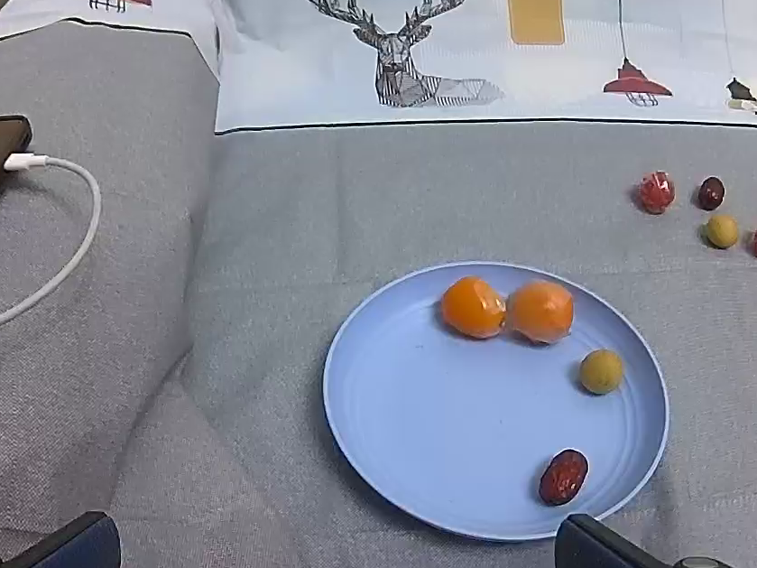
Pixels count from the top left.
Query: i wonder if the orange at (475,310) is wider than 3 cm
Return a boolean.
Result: True
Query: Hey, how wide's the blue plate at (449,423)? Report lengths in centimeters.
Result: 20.1
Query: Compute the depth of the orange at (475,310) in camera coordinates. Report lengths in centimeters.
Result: 40.7
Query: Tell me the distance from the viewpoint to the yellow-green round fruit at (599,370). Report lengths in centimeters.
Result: 38.2
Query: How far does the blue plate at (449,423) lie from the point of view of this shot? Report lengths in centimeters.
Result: 38.1
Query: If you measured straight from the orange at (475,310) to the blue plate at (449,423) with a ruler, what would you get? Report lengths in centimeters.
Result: 7.4
